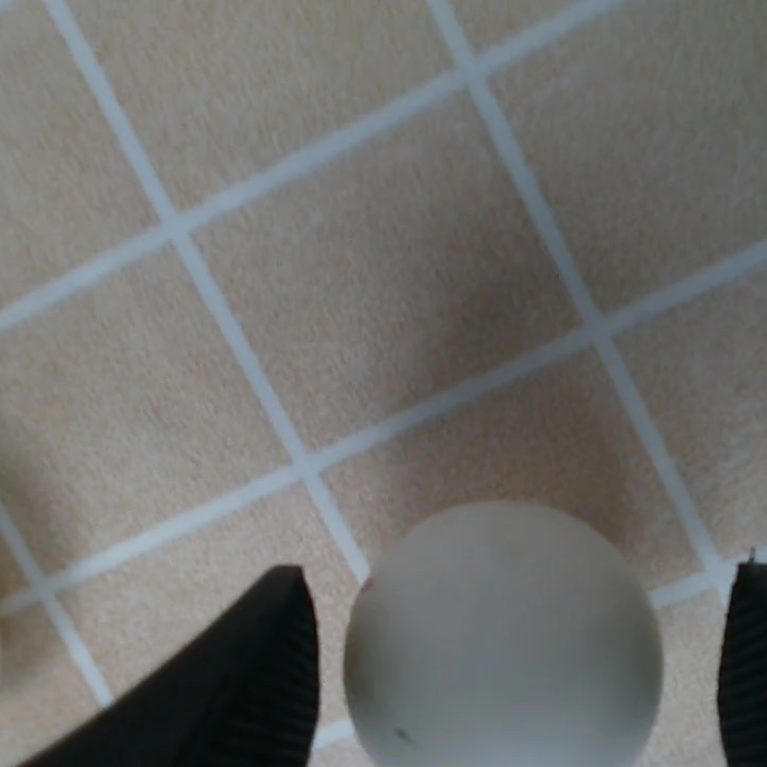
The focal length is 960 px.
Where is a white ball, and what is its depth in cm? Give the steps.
Position in the image: (505, 648)
Edge pixels: (347, 634), (659, 634)
Size in the image = 659 − 347 = 312 px
Real size ≈ 3.7 cm
Depth = focal length × real size / size in the image = 960 × 3.7 / 312 = 11.4 cm
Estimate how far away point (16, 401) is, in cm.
14.4
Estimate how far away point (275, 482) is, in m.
0.14
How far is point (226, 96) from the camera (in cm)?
13.2
